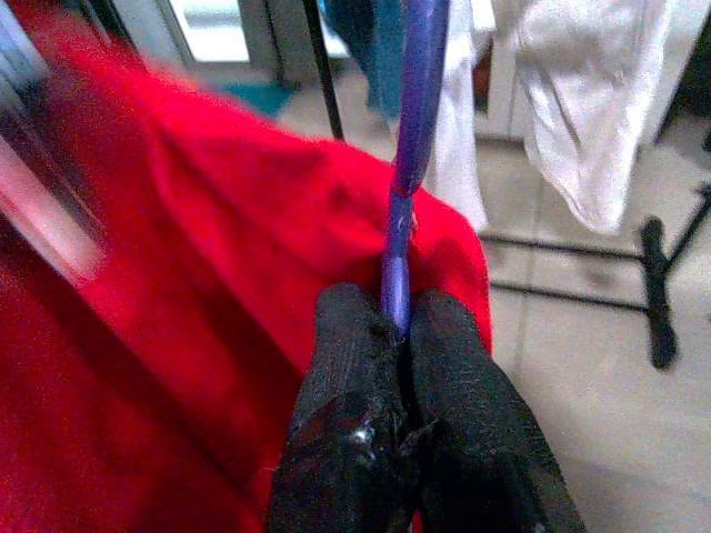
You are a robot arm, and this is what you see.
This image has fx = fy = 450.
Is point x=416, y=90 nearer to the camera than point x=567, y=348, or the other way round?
point x=416, y=90

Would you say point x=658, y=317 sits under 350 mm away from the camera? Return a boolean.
false

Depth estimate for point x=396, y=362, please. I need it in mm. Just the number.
73

